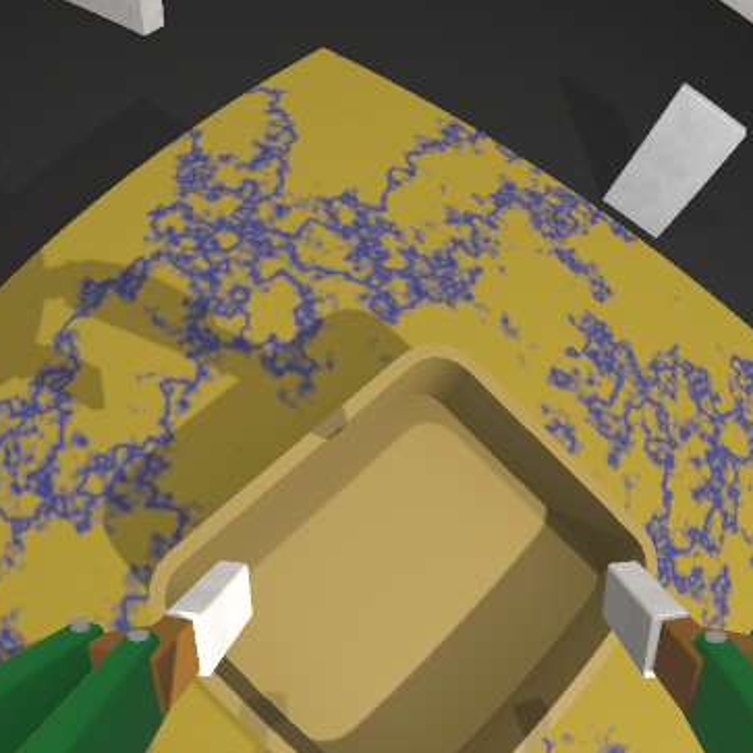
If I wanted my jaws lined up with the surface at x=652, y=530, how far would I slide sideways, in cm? Estimate: 14.0 centimeters right.
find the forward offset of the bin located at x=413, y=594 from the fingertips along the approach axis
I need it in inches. The bin located at x=413, y=594 is 4.7 inches ahead.
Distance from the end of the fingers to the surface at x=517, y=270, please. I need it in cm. About 26.8 centimeters straight-line.
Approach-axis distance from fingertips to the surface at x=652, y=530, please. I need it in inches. Estimated 6.7 inches.
